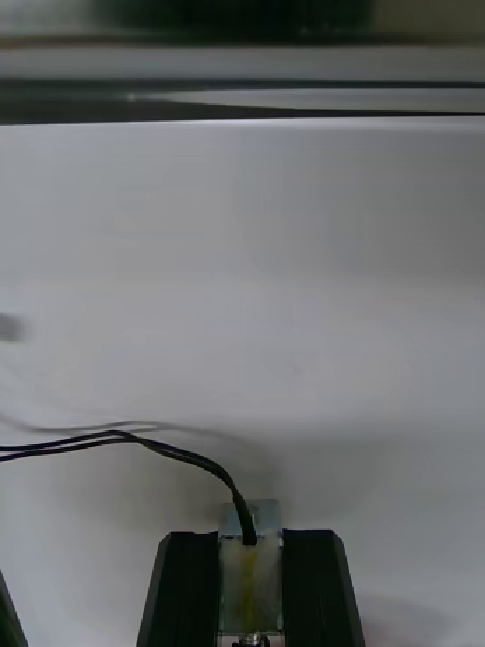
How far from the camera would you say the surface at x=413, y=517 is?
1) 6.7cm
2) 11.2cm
2) 11.2cm
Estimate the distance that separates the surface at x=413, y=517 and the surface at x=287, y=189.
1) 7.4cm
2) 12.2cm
1) 7.4cm
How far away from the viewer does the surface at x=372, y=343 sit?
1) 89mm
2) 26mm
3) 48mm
1) 89mm
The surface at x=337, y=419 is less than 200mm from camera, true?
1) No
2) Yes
2) Yes
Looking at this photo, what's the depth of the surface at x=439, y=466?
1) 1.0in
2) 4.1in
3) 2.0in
2) 4.1in
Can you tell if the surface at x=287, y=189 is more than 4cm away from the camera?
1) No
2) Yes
2) Yes
